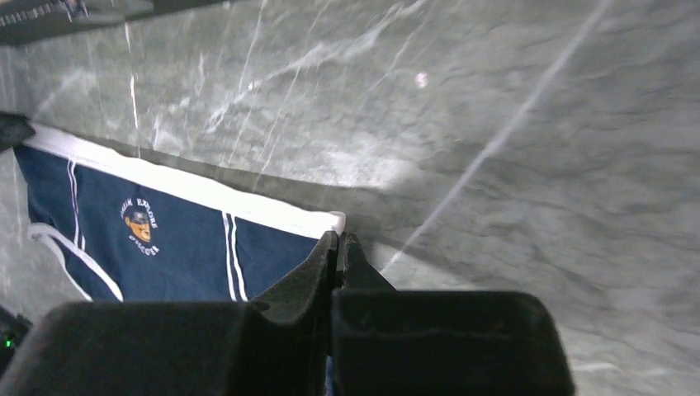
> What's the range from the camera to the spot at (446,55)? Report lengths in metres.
0.121 metres
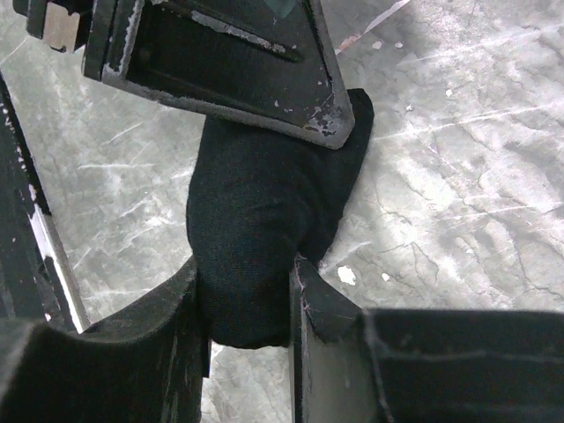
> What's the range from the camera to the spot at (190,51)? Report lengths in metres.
0.105 metres
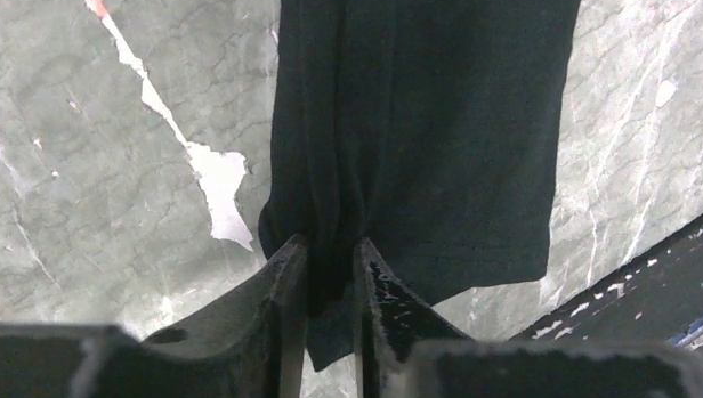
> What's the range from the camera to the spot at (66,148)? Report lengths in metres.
0.130 metres
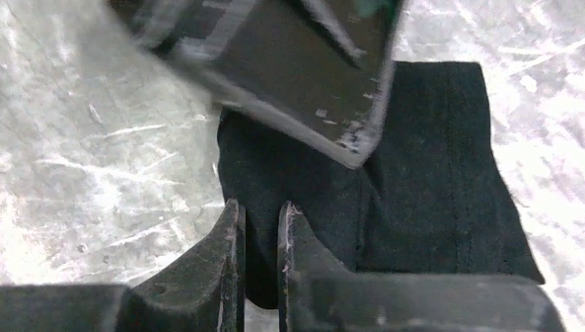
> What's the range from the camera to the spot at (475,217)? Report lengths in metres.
0.178 metres
